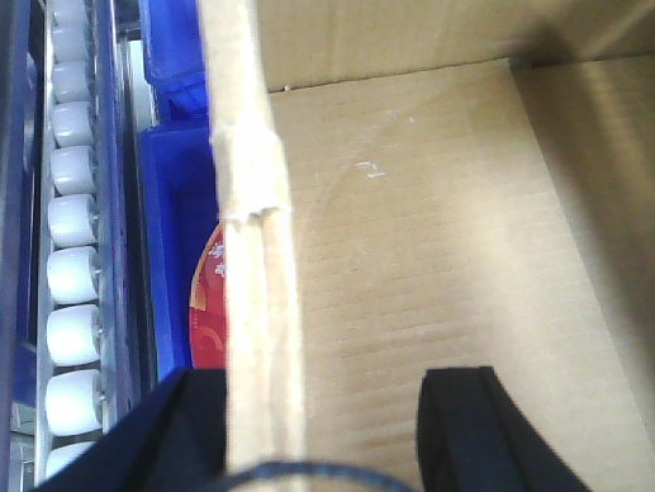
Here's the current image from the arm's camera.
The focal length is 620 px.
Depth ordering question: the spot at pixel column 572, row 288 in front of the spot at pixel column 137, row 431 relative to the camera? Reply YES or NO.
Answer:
NO
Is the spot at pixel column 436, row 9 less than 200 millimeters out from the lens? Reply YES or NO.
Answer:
NO
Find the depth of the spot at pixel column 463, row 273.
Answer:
Roughly 307 millimeters.
